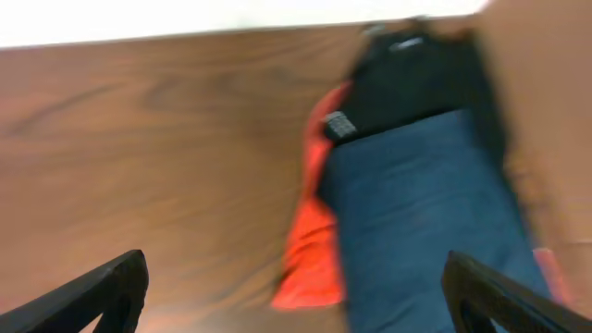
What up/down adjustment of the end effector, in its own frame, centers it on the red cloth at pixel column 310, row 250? 6.6 inches down
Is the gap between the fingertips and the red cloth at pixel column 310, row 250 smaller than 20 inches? Yes
